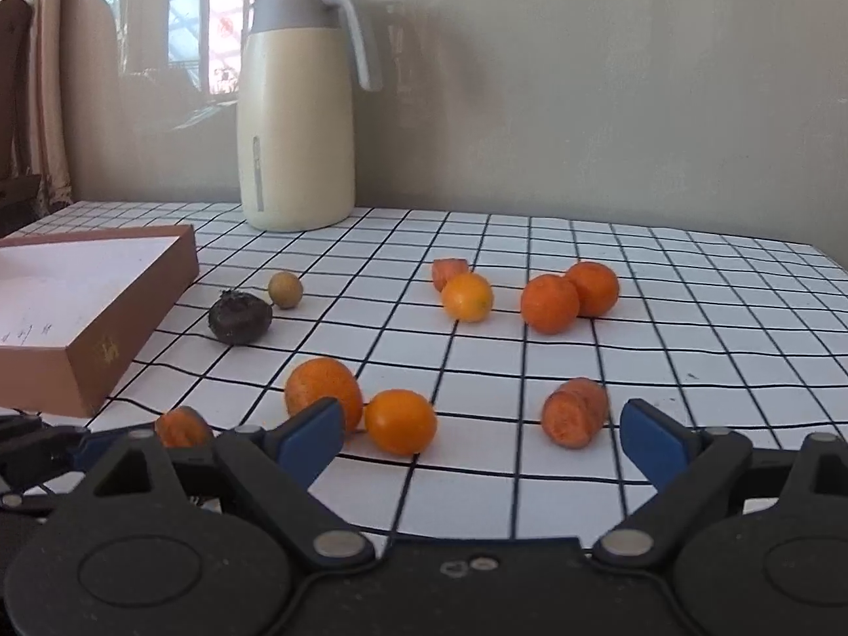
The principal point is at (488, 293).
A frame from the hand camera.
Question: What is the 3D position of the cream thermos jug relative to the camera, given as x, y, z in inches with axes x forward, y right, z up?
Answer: (17.3, -7.6, 8.2)

